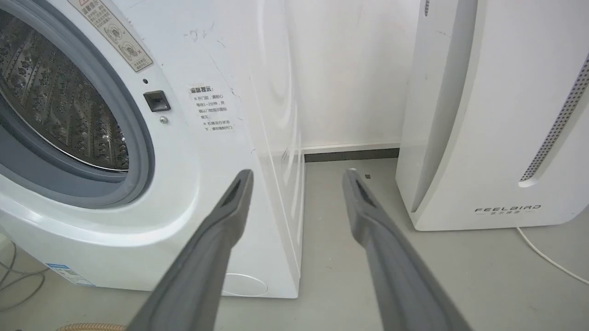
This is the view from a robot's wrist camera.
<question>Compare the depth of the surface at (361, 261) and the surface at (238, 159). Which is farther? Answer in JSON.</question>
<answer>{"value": "surface at (361, 261)"}</answer>
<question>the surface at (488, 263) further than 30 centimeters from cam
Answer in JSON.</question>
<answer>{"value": true}</answer>
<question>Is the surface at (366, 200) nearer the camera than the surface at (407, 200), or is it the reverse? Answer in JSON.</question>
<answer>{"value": "surface at (366, 200)"}</answer>
